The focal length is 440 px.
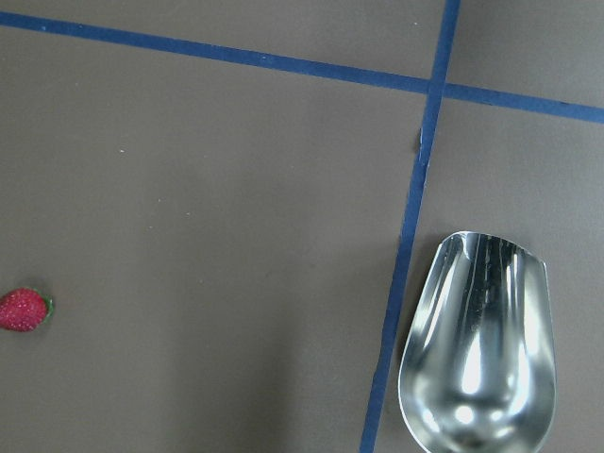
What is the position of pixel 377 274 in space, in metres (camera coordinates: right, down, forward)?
(0.052, 0.035, 0.309)

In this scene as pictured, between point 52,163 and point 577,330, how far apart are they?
0.395m

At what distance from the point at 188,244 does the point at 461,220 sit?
0.196 m

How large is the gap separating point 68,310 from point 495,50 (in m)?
0.358

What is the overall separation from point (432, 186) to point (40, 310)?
0.292m

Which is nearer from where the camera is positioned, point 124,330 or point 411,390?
point 411,390

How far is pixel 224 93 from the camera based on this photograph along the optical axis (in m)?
0.312

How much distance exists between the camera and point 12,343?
327mm

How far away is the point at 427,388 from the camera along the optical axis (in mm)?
291

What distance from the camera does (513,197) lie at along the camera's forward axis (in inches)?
11.90

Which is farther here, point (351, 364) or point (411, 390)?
point (351, 364)

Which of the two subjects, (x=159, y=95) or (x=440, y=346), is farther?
(x=159, y=95)

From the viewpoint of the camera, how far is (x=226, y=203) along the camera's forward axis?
0.314 metres

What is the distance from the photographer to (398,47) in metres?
0.304

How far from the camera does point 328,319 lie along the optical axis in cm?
31.3

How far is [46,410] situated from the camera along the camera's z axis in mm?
327

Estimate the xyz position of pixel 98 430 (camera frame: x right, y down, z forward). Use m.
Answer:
(-0.153, 0.154, 0.325)

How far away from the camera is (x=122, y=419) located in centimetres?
32.4

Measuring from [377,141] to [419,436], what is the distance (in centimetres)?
19.9

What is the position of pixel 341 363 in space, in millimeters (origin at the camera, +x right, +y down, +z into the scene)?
(27, 100, 313)

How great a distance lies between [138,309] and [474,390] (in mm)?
241
